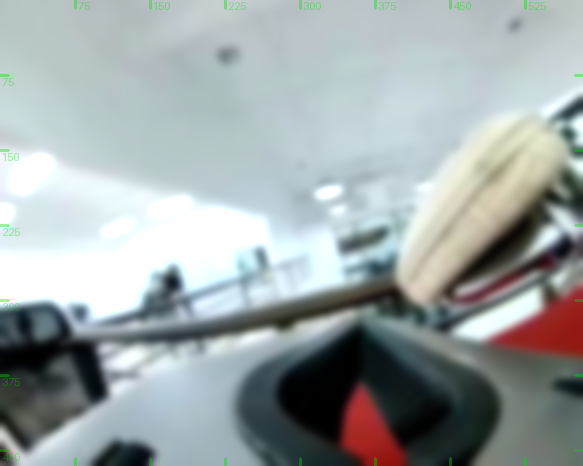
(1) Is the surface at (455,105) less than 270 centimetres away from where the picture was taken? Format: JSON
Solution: {"result": false}
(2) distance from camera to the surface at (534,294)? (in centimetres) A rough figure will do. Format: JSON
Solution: {"result_cm": 186}
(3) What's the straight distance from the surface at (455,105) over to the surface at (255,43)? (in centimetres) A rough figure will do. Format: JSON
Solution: {"result_cm": 502}
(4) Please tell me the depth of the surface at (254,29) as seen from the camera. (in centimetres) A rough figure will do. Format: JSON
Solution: {"result_cm": 218}
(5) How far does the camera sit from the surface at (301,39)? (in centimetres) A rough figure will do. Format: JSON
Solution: {"result_cm": 244}
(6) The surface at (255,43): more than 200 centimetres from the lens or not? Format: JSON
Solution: {"result": true}
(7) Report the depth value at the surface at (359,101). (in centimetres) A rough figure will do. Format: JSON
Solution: {"result_cm": 395}
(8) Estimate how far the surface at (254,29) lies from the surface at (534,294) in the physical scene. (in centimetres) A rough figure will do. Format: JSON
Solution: {"result_cm": 534}
